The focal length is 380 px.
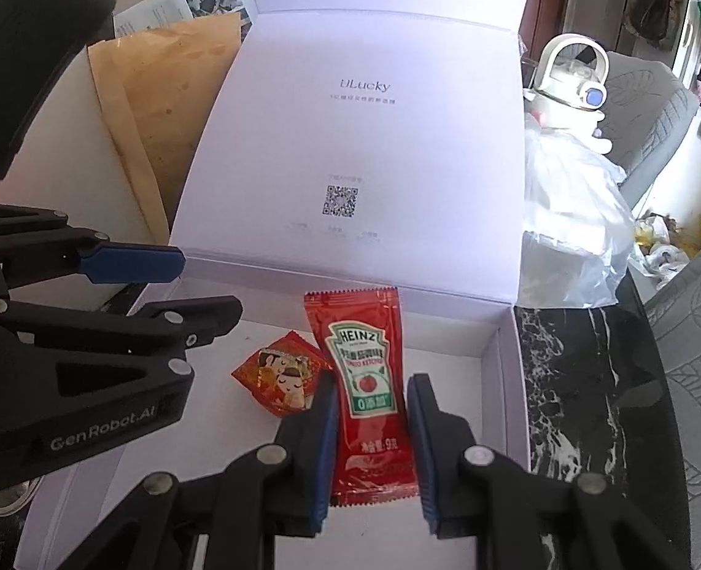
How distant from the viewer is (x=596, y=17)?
6.534ft

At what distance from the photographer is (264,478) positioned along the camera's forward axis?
0.068 meters

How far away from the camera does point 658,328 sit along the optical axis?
1.091 feet

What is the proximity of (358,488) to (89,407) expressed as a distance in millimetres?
73

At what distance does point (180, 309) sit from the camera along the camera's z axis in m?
0.127

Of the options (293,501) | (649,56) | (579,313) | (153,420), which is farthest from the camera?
(649,56)

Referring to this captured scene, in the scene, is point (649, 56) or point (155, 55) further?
point (649, 56)

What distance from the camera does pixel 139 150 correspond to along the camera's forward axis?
0.236m

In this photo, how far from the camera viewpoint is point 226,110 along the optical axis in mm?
245

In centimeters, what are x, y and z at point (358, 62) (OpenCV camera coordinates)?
(0.4, -16.1, 24.0)

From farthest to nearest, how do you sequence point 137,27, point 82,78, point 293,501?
point 137,27 → point 82,78 → point 293,501

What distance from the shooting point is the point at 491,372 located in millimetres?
213

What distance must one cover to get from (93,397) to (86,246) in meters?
0.095

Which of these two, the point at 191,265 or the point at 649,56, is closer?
the point at 191,265

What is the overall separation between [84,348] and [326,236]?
0.154 m

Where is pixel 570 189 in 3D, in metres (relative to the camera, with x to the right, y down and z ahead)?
(0.147, -0.064, 0.216)

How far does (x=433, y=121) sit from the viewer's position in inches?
8.86

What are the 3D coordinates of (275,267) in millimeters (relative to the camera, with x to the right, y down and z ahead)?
(-45, -10, 223)

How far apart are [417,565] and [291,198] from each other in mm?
221

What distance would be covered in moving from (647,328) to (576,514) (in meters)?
0.311

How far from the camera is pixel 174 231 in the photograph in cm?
23.4

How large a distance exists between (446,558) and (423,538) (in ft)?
0.057
